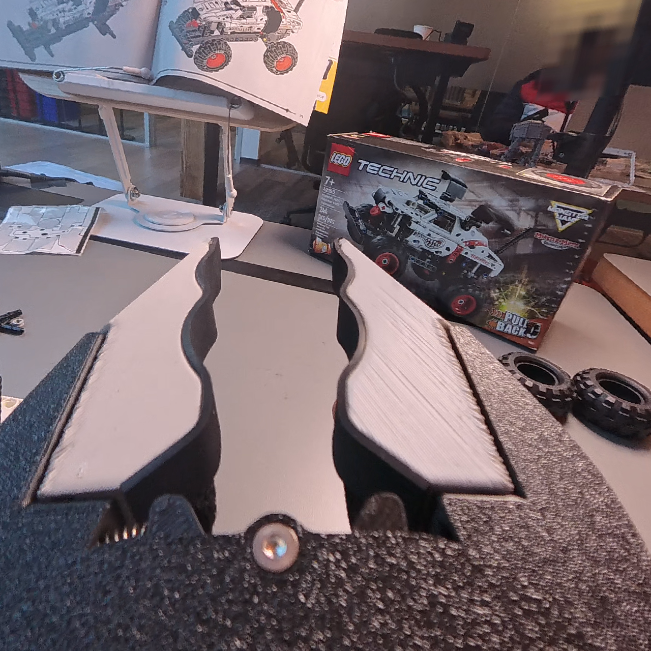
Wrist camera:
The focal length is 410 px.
* **far object pixel (x=125, y=66) vs pixel (x=351, y=285):** pixel (x=125, y=66)
* **far object pixel (x=87, y=265) vs pixel (x=25, y=422):** pixel (x=87, y=265)
* **point-to-point distance pixel (x=351, y=285)–pixel (x=156, y=480) (m):** 0.067
* **point-to-point distance pixel (x=25, y=422)–pixel (x=125, y=66) (m):** 0.438
